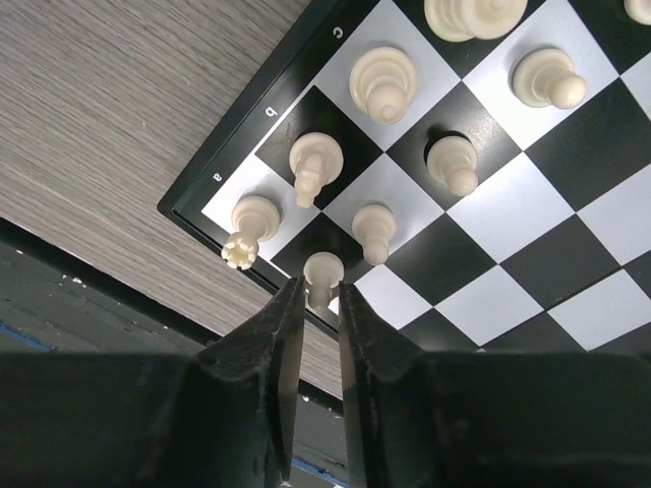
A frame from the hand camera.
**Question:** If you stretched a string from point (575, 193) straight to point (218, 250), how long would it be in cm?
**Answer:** Going straight from point (575, 193) to point (218, 250) covers 13.2cm.

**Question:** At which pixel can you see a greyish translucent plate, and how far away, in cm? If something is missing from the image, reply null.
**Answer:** null

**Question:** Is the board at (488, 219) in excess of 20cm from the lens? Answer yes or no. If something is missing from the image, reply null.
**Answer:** no

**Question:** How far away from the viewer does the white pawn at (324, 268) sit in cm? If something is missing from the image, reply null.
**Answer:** As far as I can tell, the white pawn at (324, 268) is 15.2cm from the camera.

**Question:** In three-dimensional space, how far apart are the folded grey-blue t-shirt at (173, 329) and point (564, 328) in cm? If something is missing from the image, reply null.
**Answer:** null

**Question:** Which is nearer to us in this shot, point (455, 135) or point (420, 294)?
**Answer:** In the depth comparison of point (455, 135) and point (420, 294), the closer one is point (455, 135).

